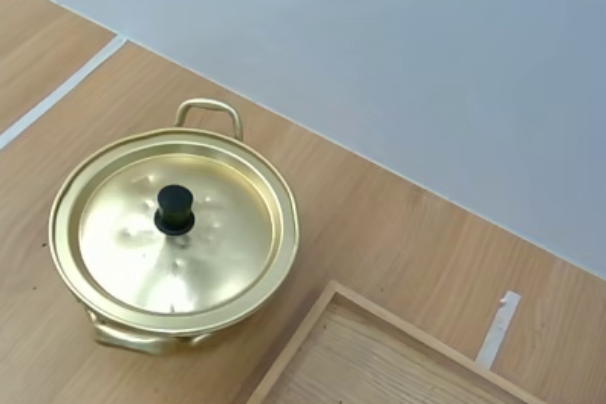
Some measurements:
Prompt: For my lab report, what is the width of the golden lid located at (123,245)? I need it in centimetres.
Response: 16.6

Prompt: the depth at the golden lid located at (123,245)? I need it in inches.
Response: 15.4

